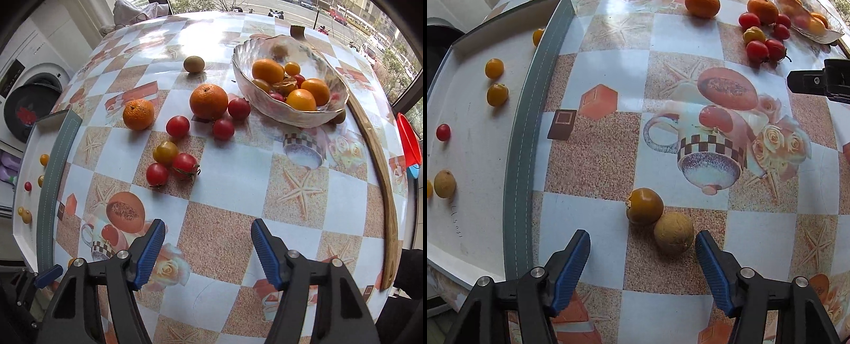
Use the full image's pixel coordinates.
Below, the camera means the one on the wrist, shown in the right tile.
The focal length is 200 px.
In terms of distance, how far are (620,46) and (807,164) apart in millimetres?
195

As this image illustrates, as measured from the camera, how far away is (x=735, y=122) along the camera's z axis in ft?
0.441

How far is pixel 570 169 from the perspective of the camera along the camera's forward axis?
0.137 meters

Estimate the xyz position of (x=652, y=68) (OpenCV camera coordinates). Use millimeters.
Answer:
(11, -84, 146)

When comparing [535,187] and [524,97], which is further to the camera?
[535,187]

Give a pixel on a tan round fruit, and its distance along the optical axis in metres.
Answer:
[674,234], 0.104 metres

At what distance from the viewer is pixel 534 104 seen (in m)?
0.130

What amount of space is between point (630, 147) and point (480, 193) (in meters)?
0.139

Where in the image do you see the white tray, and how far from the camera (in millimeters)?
(524, 141), 121 millimeters

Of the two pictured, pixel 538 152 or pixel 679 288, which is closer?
pixel 679 288

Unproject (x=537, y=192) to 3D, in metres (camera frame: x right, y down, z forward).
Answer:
(-0.076, 0.015, 0.137)

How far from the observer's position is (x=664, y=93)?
14.2cm

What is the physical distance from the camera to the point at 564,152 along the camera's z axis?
0.140m

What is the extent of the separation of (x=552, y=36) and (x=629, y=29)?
2.86 inches

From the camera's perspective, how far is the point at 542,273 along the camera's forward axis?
6.7cm

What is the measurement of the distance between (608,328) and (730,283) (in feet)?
0.353

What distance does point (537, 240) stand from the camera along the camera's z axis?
0.428 ft

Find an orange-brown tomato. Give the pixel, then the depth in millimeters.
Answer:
[645, 205], 112 millimeters

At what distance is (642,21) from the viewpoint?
0.519ft

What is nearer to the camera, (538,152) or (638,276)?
(638,276)
